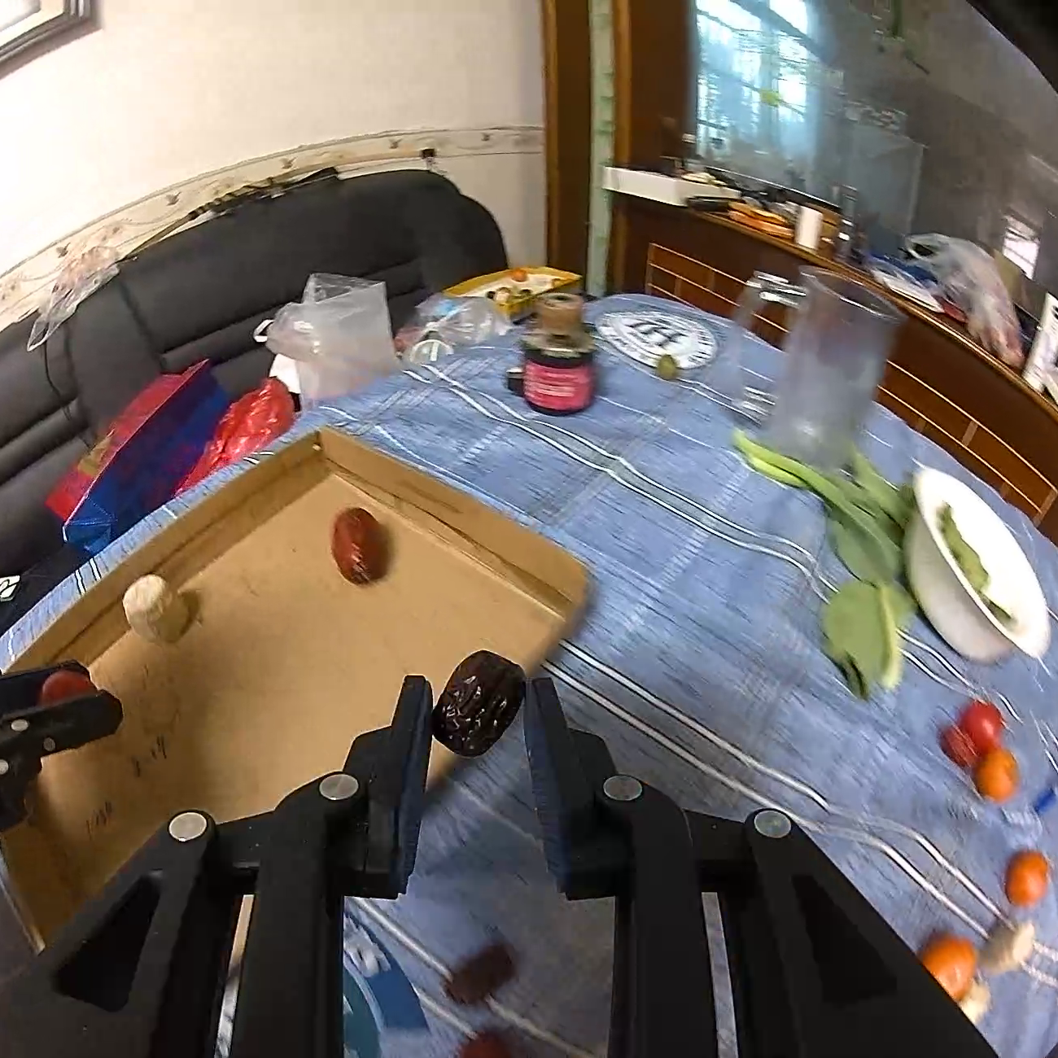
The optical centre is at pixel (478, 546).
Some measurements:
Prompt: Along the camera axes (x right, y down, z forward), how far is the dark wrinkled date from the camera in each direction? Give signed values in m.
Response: (0.001, 0.035, 0.113)

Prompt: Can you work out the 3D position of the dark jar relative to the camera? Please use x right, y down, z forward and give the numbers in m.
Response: (0.061, -0.138, 0.333)

